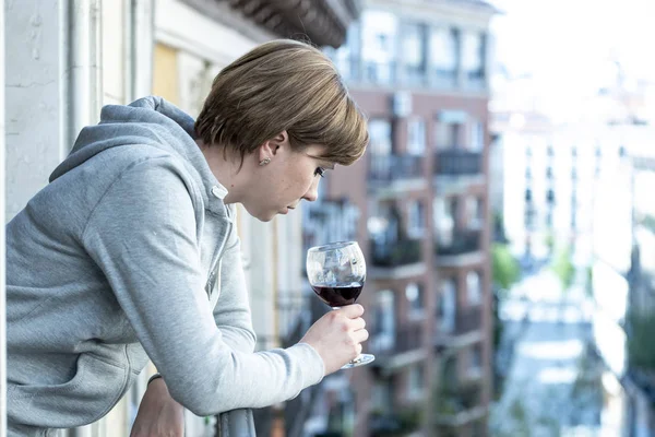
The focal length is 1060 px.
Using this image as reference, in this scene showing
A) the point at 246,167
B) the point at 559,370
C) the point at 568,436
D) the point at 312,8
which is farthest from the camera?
the point at 559,370

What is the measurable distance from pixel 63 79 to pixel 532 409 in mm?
30242

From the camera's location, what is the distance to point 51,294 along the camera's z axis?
4.47 feet

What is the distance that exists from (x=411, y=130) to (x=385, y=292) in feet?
10.8

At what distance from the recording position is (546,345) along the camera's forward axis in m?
46.2

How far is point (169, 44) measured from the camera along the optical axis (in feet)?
15.1

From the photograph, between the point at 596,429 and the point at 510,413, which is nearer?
the point at 510,413

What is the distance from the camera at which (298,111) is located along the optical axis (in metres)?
1.43

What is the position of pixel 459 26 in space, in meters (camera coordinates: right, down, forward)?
(2.74, -3.99, 22.05)

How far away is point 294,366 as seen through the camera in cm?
141

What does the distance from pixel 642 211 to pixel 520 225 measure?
103ft

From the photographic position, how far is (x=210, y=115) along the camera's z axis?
151 centimetres

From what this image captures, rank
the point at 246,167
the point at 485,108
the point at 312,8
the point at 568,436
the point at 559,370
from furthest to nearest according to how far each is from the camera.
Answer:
the point at 559,370 > the point at 568,436 > the point at 485,108 > the point at 312,8 > the point at 246,167

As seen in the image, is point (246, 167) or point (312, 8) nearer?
point (246, 167)

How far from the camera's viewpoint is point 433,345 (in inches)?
858

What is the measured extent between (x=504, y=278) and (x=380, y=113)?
16545 mm

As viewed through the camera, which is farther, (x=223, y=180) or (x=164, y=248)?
(x=223, y=180)

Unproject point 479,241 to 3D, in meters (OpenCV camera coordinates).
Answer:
(3.34, 0.51, 23.20)

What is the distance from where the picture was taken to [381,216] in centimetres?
2022

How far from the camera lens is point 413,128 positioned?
21156mm

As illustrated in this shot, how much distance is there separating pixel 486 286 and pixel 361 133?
898 inches

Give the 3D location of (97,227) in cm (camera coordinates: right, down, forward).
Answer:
(-28, 1, 130)

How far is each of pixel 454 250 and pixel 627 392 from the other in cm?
1384
